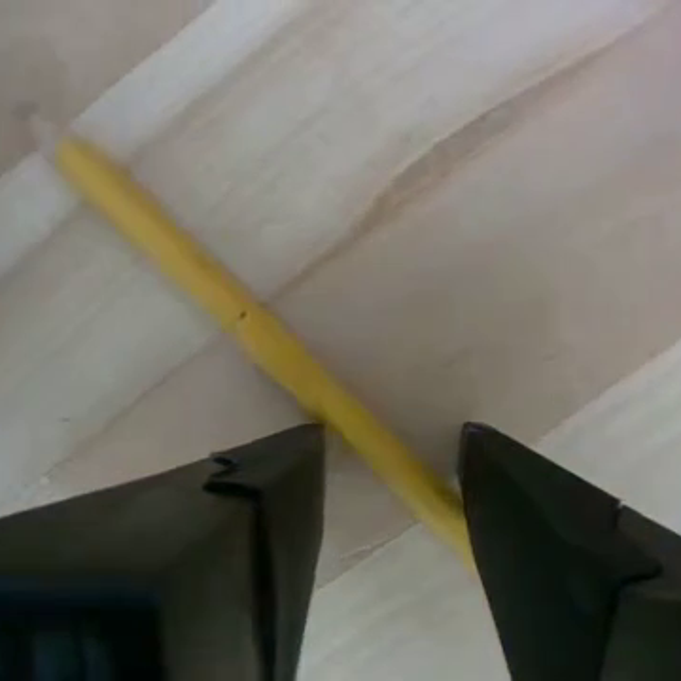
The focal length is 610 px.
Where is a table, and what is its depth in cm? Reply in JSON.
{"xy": [615, 284], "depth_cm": 9.5}
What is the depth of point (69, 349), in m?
0.10
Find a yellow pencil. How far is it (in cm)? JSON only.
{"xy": [246, 331], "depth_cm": 9.7}
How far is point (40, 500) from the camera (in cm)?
10.3
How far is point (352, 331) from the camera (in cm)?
9.7
